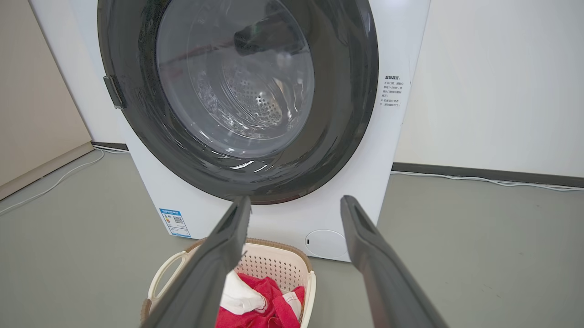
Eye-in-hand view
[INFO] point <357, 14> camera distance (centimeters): 25
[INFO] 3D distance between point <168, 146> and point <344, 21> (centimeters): 38
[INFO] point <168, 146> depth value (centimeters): 44
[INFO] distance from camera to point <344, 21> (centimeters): 26
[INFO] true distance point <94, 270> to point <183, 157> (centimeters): 44
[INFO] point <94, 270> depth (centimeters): 57
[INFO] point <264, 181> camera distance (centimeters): 41
